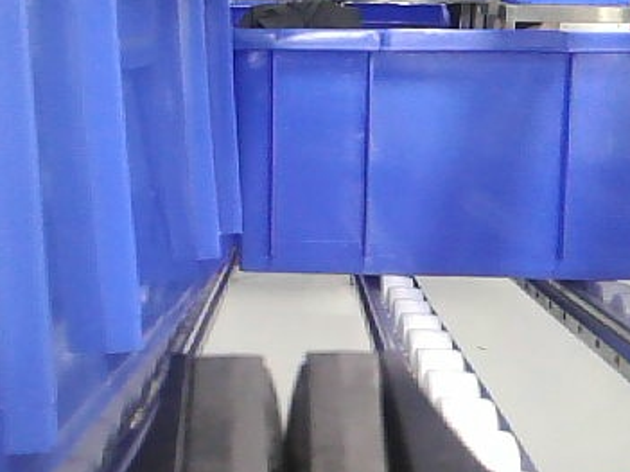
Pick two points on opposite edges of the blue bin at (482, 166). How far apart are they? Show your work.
Actual size ~ 17.1 cm
Opposite edges: (482, 31), (482, 273)
Size in pixels = 273 - 31 = 242 px
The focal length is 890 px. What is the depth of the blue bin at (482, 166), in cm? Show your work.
Distance = focal length * actual size / size in pixels = 890 * 17.1 / 242 = 62.9 cm
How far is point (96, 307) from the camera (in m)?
0.259
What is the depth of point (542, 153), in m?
0.619
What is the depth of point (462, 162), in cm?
62.5
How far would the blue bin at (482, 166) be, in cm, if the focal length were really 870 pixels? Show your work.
Distance = focal length * actual size / size in pixels = 870 * 17.1 / 242 = 61.5 cm
